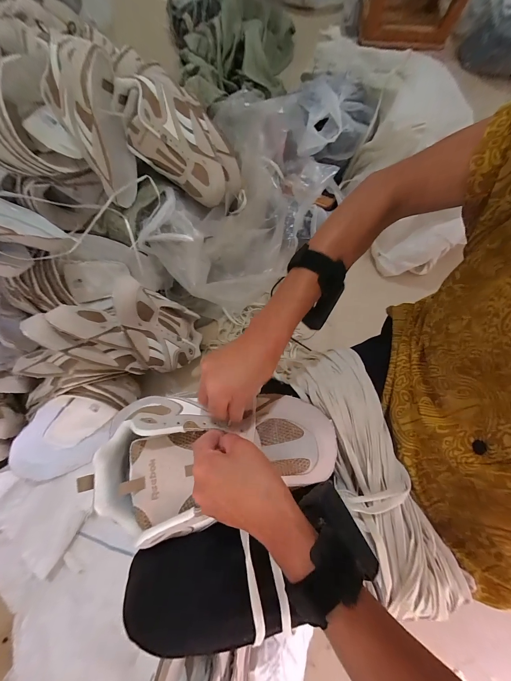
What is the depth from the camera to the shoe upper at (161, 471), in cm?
29.0
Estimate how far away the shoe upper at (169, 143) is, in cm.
62.0
